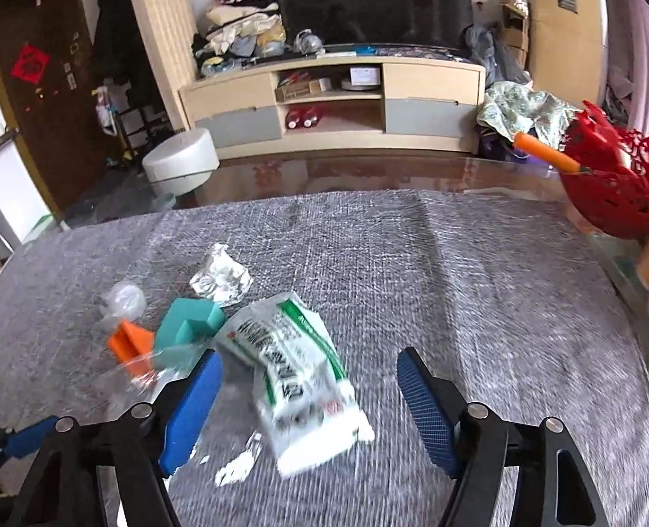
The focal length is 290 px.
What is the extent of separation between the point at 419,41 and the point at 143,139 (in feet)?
6.18

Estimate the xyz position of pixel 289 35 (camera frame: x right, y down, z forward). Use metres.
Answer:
(-0.162, -1.232, 1.206)

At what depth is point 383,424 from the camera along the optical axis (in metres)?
0.14

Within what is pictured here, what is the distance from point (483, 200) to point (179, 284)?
0.33 meters

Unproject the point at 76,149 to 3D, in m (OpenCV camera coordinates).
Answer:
(-1.818, -0.901, 1.458)

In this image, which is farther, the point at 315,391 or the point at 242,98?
the point at 242,98

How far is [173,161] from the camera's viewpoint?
3.297ft

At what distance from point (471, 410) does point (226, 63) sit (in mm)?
1695

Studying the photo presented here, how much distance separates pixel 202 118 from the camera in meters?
1.26

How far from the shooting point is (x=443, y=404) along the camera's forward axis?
75 millimetres

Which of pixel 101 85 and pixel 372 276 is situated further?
pixel 101 85

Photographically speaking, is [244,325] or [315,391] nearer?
[315,391]

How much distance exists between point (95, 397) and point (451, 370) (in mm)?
266

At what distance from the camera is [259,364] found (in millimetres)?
136

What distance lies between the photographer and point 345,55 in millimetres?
1096

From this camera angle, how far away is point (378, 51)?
1.13 m

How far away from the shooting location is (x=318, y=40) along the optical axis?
117.6 centimetres

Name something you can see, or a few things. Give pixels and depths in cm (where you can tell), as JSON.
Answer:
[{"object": "foil ball", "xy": [221, 276], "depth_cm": 20.9}, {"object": "printed bag", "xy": [299, 366], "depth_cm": 13.9}, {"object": "red basket", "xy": [616, 191]}, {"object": "teal box", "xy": [188, 323], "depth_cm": 18.9}, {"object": "orange paper", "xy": [131, 342], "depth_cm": 15.9}]
